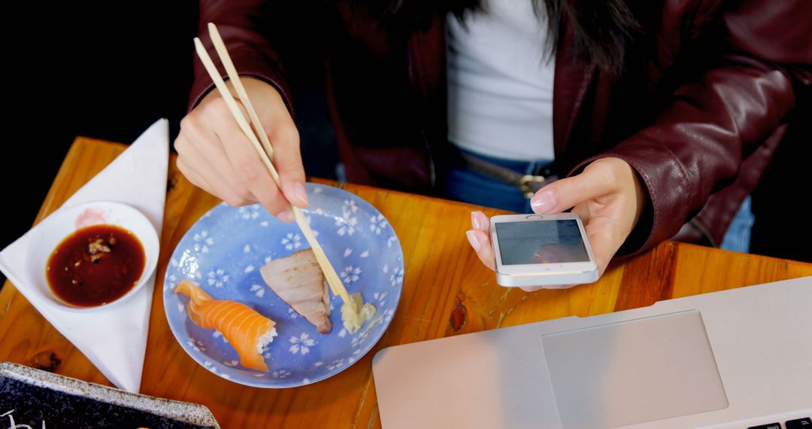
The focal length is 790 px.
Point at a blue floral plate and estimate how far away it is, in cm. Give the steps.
Position in the image: (241, 281)
Edges: (165, 308), (402, 260)
Size in the image = √((402 - 165)² + (308 - 260)²) = 242 px
True size ≈ 18.2 cm
Depth = focal length × true size / size in the image = 790 × 18.2 / 242 = 59.4 cm
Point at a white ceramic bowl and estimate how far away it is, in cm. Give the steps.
Position in the image: (79, 222)
Edges: (27, 264), (152, 225)
Size in the image = √((152 - 27)² + (264 - 225)²) = 131 px
True size ≈ 10.1 cm
Depth = focal length × true size / size in the image = 790 × 10.1 / 131 = 60.9 cm
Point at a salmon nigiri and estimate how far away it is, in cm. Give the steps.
Position in the image: (231, 324)
Edges: (178, 284), (267, 365)
Size in the image = √((267 - 178)² + (365 - 284)²) = 120 px
True size ≈ 8.5 cm
Depth = focal length × true size / size in the image = 790 × 8.5 / 120 = 56.0 cm
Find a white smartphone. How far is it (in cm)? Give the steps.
Position in the image: (541, 251)
Edges: (490, 241), (595, 258)
Size in the image = √((595 - 490)² + (258 - 241)²) = 106 px
True size ≈ 6.8 cm
Depth = focal length × true size / size in the image = 790 × 6.8 / 106 = 50.7 cm
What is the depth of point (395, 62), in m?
0.69
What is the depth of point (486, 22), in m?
0.66
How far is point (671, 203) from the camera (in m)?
0.55
